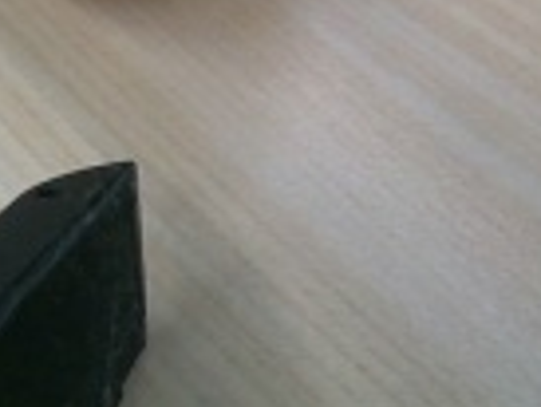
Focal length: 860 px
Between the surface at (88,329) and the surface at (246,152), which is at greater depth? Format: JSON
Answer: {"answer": "surface at (246,152)"}
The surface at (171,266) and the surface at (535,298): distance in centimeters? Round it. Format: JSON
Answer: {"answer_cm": 5}
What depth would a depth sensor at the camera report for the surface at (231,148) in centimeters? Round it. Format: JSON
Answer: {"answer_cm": 12}
